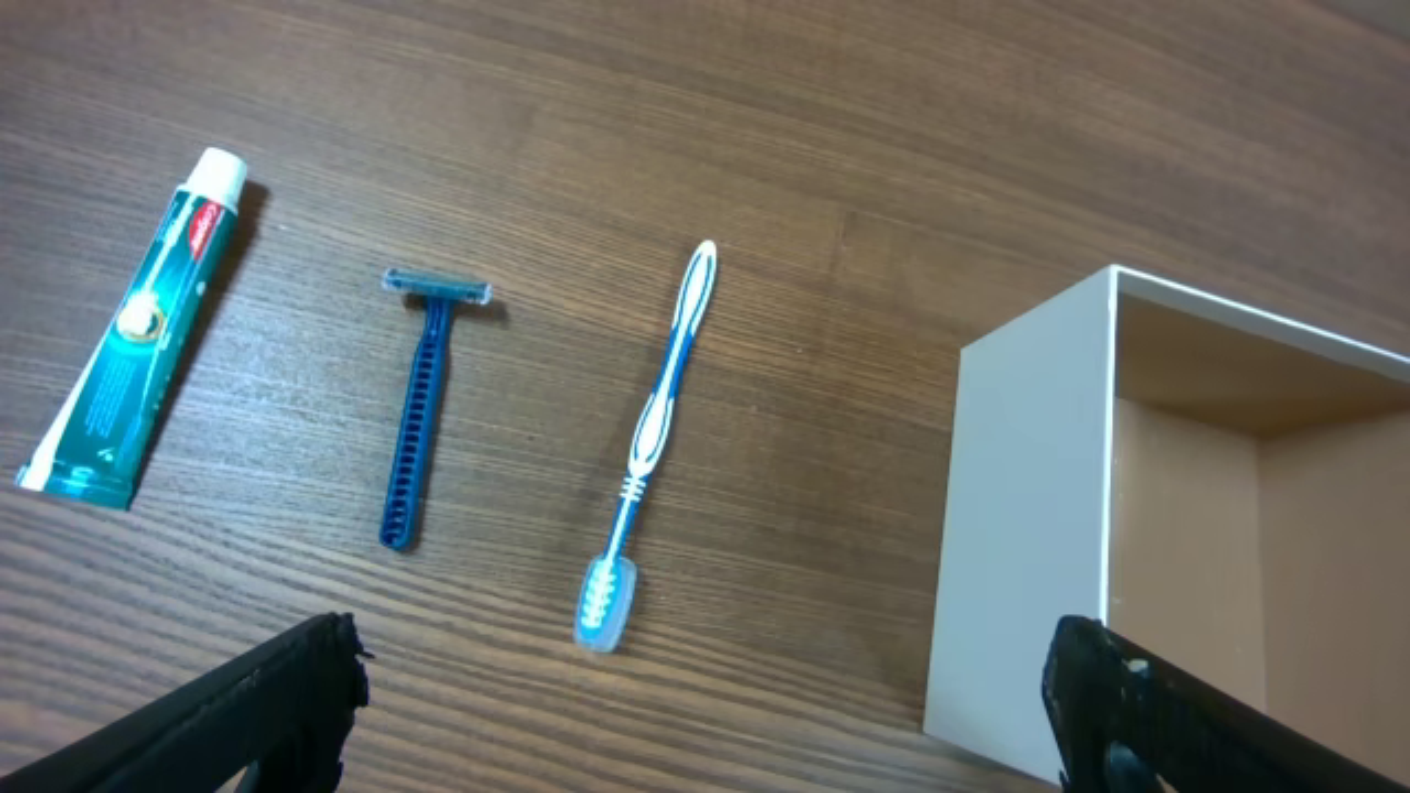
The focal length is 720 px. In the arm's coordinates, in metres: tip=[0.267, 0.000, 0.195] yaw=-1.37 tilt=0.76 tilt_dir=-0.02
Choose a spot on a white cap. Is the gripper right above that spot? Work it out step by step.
White cap: at (217, 175)
Spot straight below the gripper: (598, 617)
Offset right in the image ≈ -0.162 m
Offset up in the image ≈ 0.168 m
Image right, in the arm's axes = (cos(yaw), sin(yaw)) = (cos(-1.37), sin(-1.37)) = (0.199, -0.980)
Image up, in the arm's axes = (-sin(yaw), cos(yaw)) = (0.980, 0.199)
Move = offset right · image right + offset up · image up = -0.162 · (0.199, -0.980) + 0.168 · (0.980, 0.199) = (0.132, 0.192) m
Goal = tip + move = (0.267, 0.000) + (0.132, 0.192) = (0.399, 0.192) m
Length of the move = √(0.132² + 0.192²) = 0.233 m
Lined up (within 0.02 m)? 0.233 ≥ 0.02, so no
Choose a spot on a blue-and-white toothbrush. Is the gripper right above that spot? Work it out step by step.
Blue-and-white toothbrush: at (609, 584)
Spot straight below the gripper: (598, 617)
Offset right in the image ≈ 0.004 m
Offset up in the image ≈ 0.013 m
Image right, in the arm's axes = (cos(yaw), sin(yaw)) = (cos(-1.37), sin(-1.37)) = (0.199, -0.980)
Image up, in the arm's axes = (-sin(yaw), cos(yaw)) = (0.980, 0.199)
Move = offset right · image right + offset up · image up = 0.004 · (0.199, -0.980) + 0.013 · (0.980, 0.199) = (0.014, -0.001) m
Goal = tip + move = (0.267, 0.000) + (0.014, -0.001) = (0.281, -0.001) m
Length of the move = √(0.014² + (-0.001)²) = 0.014 m
Lined up (within 0.02 m)? 0.014 < 0.02, so yes
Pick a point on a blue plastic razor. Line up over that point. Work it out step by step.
Blue plastic razor: at (448, 294)
Spot straight below the gripper: (598, 617)
Offset right in the image ≈ -0.069 m
Offset up in the image ≈ 0.127 m
Image right, in the arm's axes = (cos(yaw), sin(yaw)) = (cos(-1.37), sin(-1.37)) = (0.199, -0.980)
Image up, in the arm's axes = (-sin(yaw), cos(yaw)) = (0.980, 0.199)
Move = offset right · image right + offset up · image up = -0.069 · (0.199, -0.980) + 0.127 · (0.980, 0.199) = (0.111, 0.093) m
Goal = tip + move = (0.267, 0.000) + (0.111, 0.093) = (0.378, 0.093) m
Length of the move = √(0.111² + 0.093²) = 0.145 m
Lined up already (within 0.02 m)? 0.145 ≥ 0.02, so no
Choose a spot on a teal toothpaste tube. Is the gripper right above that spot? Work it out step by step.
Teal toothpaste tube: at (84, 463)
Spot straight below the gripper: (598, 617)
Offset right in the image ≈ -0.189 m
Offset up in the image ≈ 0.052 m
Image right, in the arm's axes = (cos(yaw), sin(yaw)) = (cos(-1.37), sin(-1.37)) = (0.199, -0.980)
Image up, in the arm's axes = (-sin(yaw), cos(yaw)) = (0.980, 0.199)
Move = offset right · image right + offset up · image up = -0.189 · (0.199, -0.980) + 0.052 · (0.980, 0.199) = (0.013, 0.196) m
Goal = tip + move = (0.267, 0.000) + (0.013, 0.196) = (0.280, 0.196) m
Length of the move = √(0.013² + 0.196²) = 0.196 m
Lined up (within 0.02 m)? 0.196 ≥ 0.02, so no
